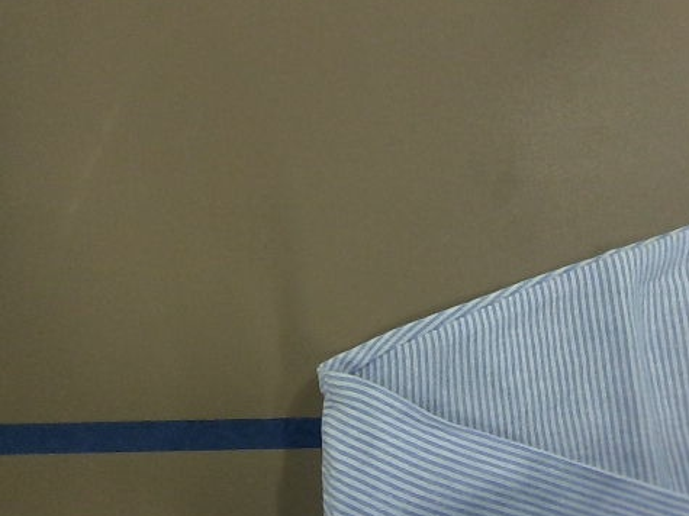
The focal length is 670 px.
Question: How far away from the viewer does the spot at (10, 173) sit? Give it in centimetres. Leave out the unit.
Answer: 23.2

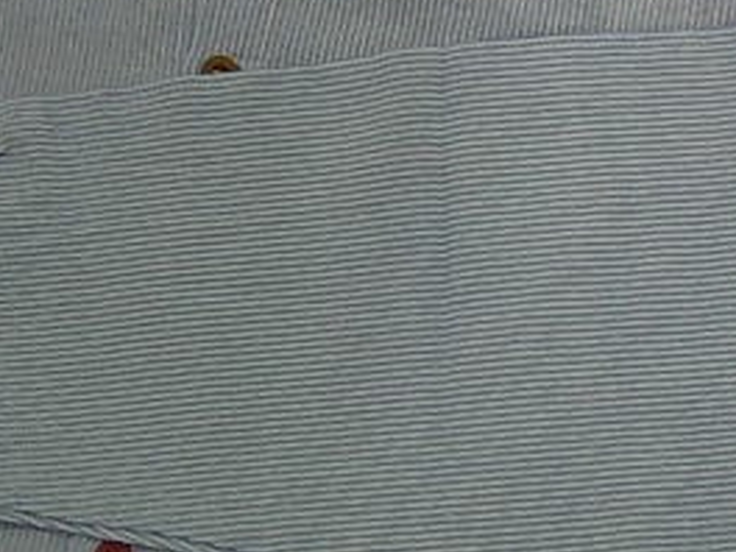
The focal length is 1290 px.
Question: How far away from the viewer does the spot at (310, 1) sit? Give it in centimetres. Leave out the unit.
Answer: 45.6

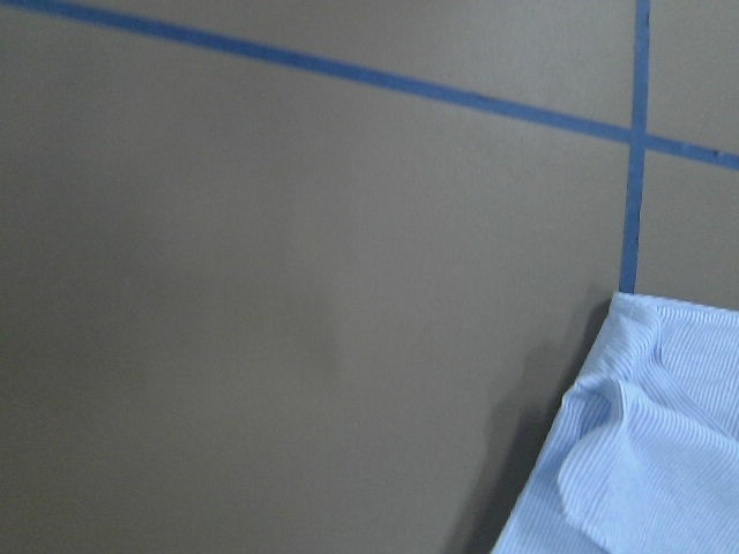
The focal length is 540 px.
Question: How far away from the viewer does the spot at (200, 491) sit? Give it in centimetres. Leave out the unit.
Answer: 24.5

